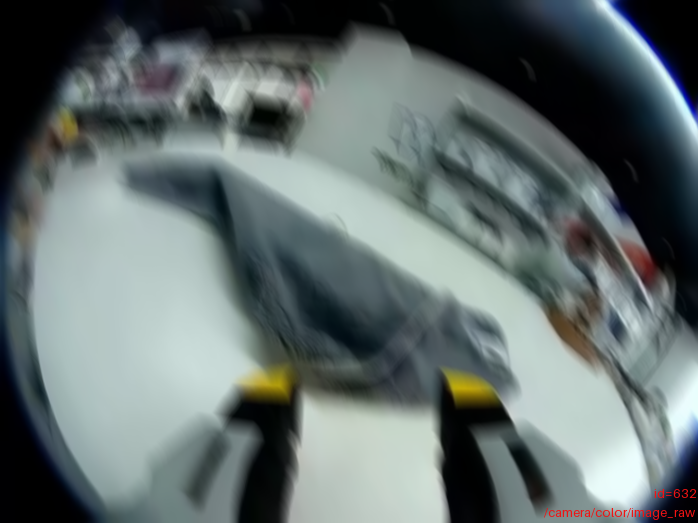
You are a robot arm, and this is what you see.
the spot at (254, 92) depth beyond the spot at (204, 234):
9ft.
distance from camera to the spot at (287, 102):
10ft.
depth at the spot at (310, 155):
9ft.
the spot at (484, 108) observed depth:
6ft.
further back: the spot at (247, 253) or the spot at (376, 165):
The spot at (376, 165).
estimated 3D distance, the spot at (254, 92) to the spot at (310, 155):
8ft.
